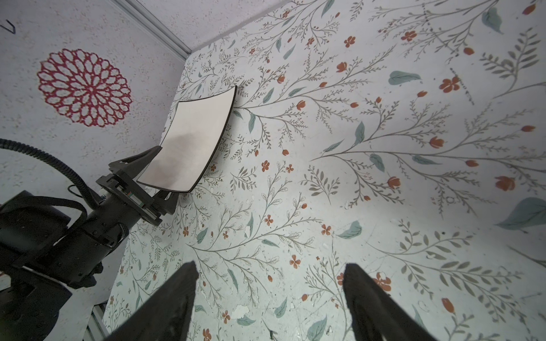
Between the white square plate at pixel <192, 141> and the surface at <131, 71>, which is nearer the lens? The nearer one is the white square plate at pixel <192, 141>.
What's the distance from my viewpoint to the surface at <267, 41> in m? It's about 0.391 metres away.
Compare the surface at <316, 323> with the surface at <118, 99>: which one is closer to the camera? The surface at <316, 323> is closest.
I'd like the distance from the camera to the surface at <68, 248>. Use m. Roughly 0.249 metres from the viewpoint.
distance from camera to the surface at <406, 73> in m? Its depth is about 0.224 metres.
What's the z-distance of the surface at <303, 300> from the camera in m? I'd estimate 0.218 metres.
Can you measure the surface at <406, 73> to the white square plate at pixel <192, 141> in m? 0.392 metres
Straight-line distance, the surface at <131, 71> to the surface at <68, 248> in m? About 0.473 metres apart.
